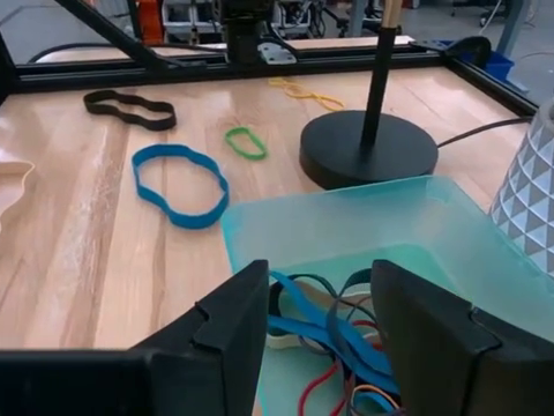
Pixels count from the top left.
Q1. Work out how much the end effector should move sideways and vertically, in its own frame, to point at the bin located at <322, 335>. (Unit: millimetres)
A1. Shift 14 millimetres to the right and 101 millimetres down.

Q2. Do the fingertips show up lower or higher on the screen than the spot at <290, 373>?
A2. The fingertips are higher in the shot.

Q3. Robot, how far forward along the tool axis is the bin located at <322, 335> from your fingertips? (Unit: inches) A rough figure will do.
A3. Approximately 4 inches.

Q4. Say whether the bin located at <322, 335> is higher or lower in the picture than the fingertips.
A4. The bin located at <322, 335> is lower in the picture.

